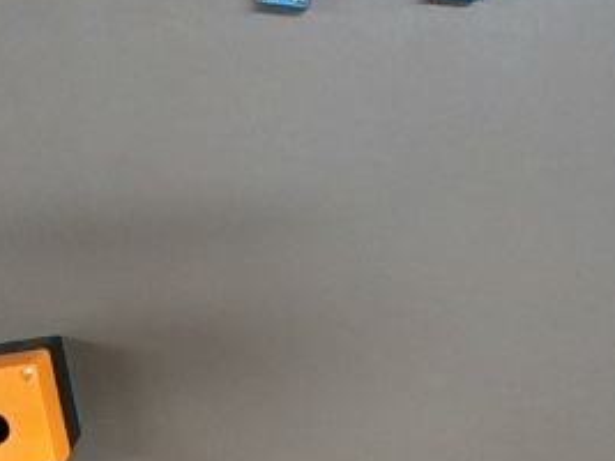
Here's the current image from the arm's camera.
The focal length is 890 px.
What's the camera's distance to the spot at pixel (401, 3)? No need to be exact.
The depth at the spot at pixel (401, 3) is 0.58 metres.

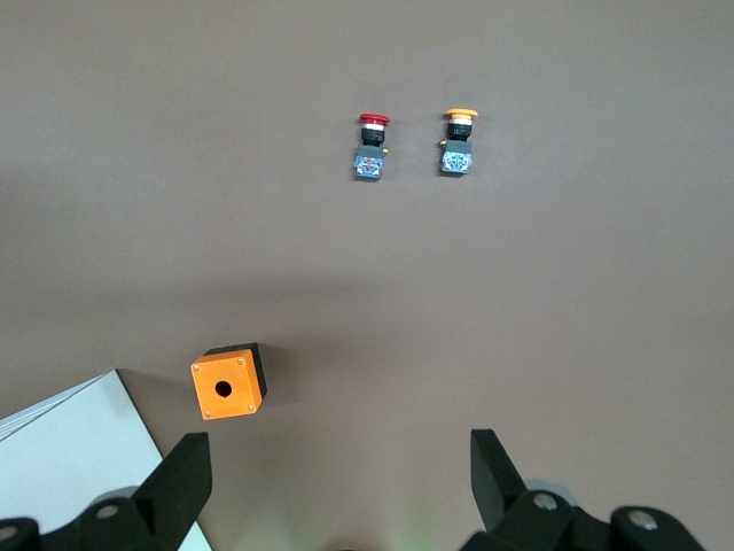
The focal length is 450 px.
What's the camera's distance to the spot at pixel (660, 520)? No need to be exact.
The depth at the spot at pixel (660, 520) is 0.09 metres.

